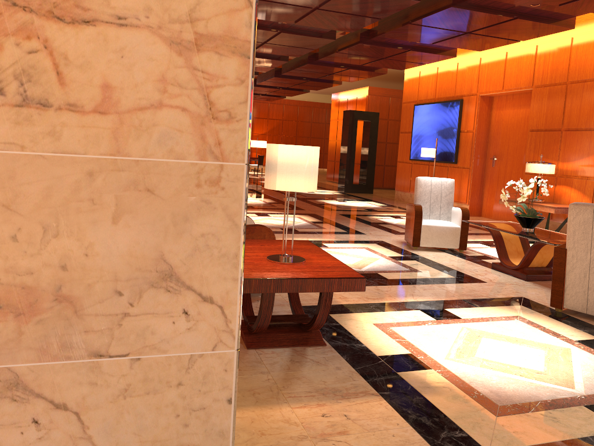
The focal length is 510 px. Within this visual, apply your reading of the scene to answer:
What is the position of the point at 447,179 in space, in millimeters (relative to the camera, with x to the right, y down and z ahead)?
(2135, -321, 7289)

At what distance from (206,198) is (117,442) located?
0.79m

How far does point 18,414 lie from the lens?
1.46 metres

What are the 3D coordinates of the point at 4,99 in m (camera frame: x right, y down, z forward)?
(-0.77, -0.27, 1.36)

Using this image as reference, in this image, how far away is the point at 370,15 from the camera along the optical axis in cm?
767

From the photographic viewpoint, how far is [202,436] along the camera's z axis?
1.65m

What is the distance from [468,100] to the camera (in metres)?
11.4

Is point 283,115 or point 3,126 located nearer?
point 3,126

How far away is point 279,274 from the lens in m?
2.92

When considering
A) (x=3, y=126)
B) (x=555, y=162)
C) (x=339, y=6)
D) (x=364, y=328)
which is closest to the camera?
(x=3, y=126)

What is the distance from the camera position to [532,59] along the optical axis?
9.65 meters

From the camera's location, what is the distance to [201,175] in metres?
1.55

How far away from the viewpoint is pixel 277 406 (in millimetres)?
2498

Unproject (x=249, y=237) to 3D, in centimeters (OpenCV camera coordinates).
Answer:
(-39, 28, 420)

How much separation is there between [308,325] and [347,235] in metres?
4.49

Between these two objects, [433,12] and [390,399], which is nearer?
[390,399]

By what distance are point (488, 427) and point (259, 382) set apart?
1155mm

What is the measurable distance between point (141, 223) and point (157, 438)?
0.68 metres

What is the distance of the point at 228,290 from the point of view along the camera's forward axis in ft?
5.31

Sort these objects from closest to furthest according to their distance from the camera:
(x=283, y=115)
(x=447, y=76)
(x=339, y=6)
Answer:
(x=339, y=6)
(x=447, y=76)
(x=283, y=115)

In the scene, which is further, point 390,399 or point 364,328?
point 364,328

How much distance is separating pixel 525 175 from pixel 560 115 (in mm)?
1279

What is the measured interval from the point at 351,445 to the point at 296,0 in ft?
20.4
